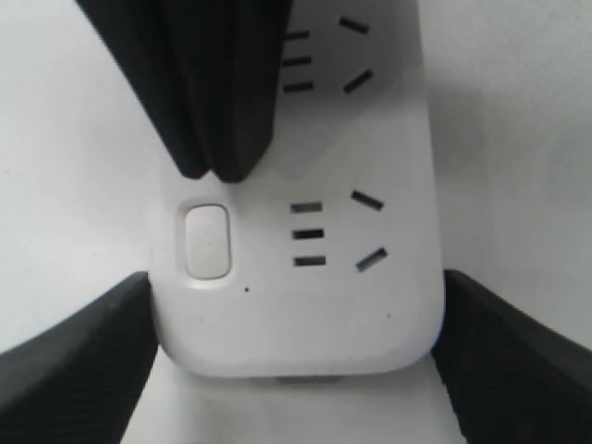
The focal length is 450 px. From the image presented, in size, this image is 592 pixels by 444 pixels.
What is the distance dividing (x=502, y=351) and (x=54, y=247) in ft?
0.444

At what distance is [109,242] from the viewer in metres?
0.148

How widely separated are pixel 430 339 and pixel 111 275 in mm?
100

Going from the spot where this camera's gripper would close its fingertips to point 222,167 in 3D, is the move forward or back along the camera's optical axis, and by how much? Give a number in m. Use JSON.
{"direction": "back", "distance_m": 0.028}

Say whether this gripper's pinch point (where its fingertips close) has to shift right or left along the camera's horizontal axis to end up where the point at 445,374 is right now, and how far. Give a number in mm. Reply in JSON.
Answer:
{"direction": "right", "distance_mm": 36}

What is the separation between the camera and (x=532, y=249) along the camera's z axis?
0.420 ft

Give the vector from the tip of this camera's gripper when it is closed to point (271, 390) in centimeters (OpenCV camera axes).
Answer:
(-0.8, 2.5, 1.7)

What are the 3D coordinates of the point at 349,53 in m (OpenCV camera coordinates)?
(0.013, -0.035, 0.109)

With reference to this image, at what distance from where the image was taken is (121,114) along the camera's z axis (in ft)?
0.494

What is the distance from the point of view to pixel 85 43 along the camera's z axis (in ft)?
0.506

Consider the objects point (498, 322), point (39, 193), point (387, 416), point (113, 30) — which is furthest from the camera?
point (39, 193)

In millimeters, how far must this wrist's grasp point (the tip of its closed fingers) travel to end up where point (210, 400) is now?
44

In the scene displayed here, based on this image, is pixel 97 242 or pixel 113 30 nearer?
pixel 113 30

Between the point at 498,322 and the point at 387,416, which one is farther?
the point at 387,416

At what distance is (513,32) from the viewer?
133 mm

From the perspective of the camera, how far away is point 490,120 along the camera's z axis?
132 millimetres

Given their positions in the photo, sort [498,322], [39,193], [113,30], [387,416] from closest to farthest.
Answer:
1. [113,30]
2. [498,322]
3. [387,416]
4. [39,193]

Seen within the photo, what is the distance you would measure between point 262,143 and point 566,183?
0.287 ft

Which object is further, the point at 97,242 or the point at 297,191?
the point at 97,242

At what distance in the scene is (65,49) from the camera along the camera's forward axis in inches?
6.12

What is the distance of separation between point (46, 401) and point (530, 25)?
0.480ft

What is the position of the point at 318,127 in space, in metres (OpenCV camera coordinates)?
(0.006, -0.018, 0.109)

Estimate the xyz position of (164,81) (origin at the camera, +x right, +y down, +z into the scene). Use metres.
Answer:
(-0.021, -0.019, 0.072)

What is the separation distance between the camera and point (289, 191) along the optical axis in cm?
10.9

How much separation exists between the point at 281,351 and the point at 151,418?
0.065 metres

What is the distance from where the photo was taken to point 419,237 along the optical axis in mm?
104

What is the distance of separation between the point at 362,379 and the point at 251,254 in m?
0.054
